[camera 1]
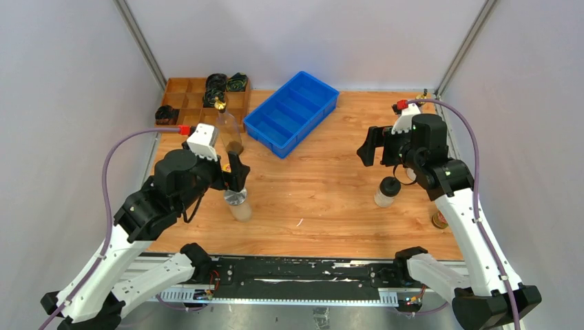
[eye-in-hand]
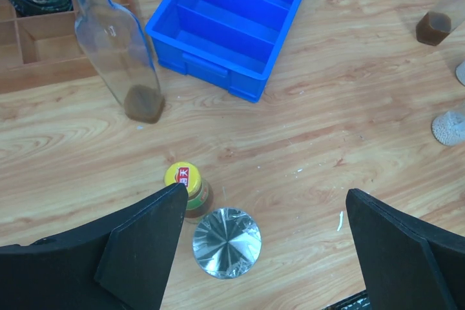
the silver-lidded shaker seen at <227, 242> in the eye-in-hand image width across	2.6 inches.
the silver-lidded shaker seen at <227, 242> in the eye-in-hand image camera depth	10.8 inches.
